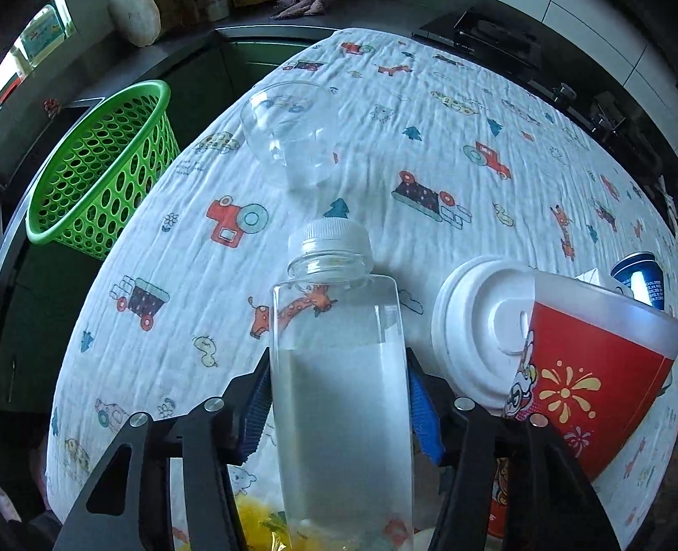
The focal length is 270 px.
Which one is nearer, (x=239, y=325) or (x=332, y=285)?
(x=332, y=285)

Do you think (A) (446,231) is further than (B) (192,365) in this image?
Yes

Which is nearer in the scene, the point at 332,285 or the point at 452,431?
the point at 452,431

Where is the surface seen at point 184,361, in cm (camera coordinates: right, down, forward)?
(-8.8, 4.8, 12.9)

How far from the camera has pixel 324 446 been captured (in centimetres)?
8.3

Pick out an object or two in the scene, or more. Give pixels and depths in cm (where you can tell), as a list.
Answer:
- red paper cup [590, 373]
- cartoon-print tablecloth [424, 133]: 19.1 cm
- white lid [477, 325]: 12.2 cm
- blue can [638, 279]
- clear plastic cup [289, 129]
- clear plastic bottle [342, 382]

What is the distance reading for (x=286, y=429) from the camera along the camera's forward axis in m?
0.09

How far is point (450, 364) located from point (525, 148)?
224 mm

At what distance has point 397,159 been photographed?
0.18 meters

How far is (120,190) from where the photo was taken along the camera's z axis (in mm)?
200

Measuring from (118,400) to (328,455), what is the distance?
0.15m

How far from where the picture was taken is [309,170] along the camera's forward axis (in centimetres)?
16.4

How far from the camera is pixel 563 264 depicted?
153 mm

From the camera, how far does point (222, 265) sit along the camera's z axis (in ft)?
0.49

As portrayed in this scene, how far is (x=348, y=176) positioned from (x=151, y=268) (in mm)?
147

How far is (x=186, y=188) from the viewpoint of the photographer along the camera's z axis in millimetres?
170

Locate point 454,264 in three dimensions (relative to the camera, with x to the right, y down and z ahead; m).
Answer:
(0.069, -0.007, 0.151)

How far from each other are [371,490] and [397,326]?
67mm
